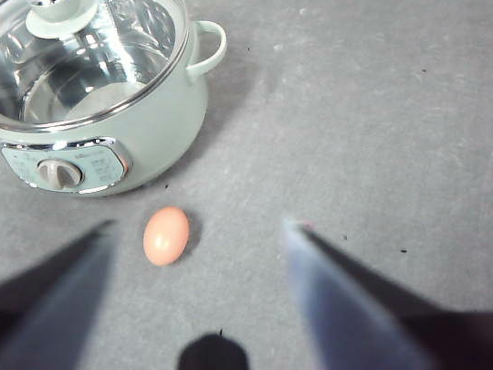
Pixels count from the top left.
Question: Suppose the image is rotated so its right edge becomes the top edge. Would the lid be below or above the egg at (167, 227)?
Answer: Below

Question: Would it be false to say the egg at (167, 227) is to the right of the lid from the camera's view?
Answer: No

